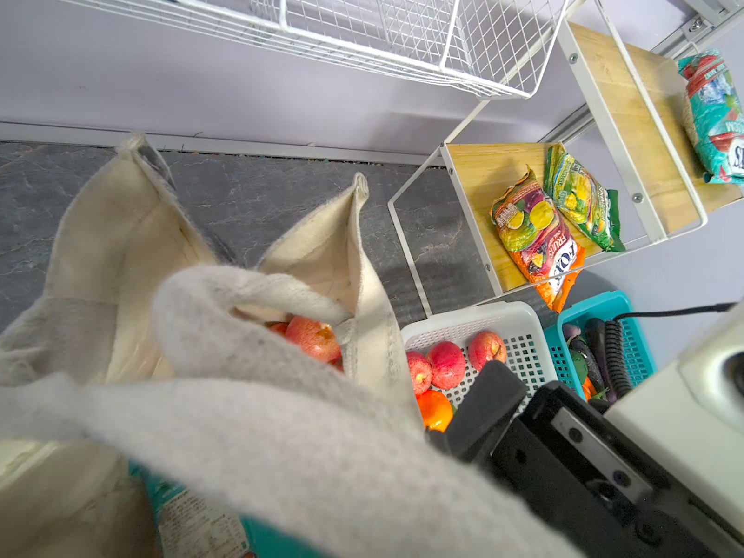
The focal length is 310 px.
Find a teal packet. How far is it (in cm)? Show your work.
Position in the image: (715, 124)
Edges: (695, 55), (730, 182)
Apparent span = √((730 − 695)² + (182 − 55)²) = 132 px
Physical span ≈ 13.2 cm
Distance from the camera = focal length × physical span ÷ apparent span = 310 × 13.2 ÷ 132 = 31.0 cm
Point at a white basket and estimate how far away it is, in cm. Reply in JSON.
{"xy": [507, 318], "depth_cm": 49.5}
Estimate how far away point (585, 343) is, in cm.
64.3
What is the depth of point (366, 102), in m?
0.48
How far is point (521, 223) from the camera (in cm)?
39.1
